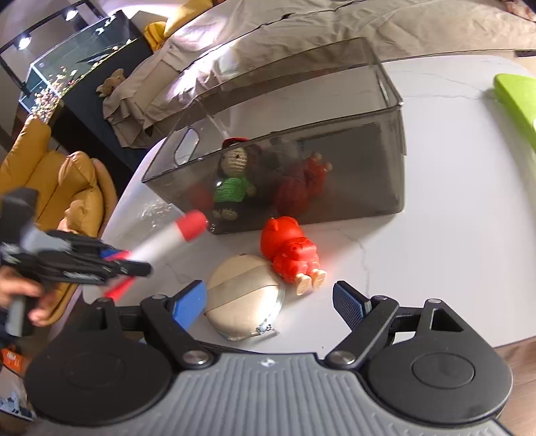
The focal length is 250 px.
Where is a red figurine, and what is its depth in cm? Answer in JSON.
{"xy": [293, 256], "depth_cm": 25.0}
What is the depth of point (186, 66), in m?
1.411
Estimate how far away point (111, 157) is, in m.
1.322
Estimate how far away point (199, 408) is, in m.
0.042
